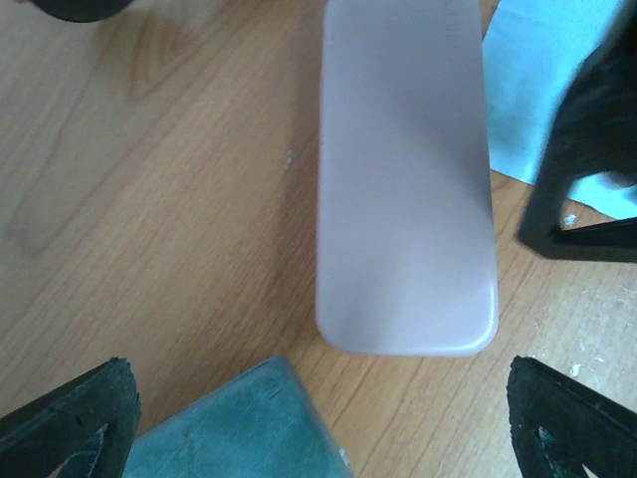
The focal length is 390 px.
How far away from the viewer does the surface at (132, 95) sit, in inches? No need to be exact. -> The surface at (132, 95) is at a depth of 8 inches.
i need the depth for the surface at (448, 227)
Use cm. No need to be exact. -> In camera coordinates, the surface at (448, 227) has a depth of 15 centimetres.
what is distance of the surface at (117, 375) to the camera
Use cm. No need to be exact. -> In camera coordinates, the surface at (117, 375) has a depth of 9 centimetres.
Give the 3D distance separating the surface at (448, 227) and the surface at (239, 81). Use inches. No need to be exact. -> Between the surface at (448, 227) and the surface at (239, 81), the distance is 5 inches.
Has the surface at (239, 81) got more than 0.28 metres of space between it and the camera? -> no
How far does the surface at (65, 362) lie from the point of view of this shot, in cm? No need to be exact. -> The camera is separated from the surface at (65, 362) by 18 centimetres.
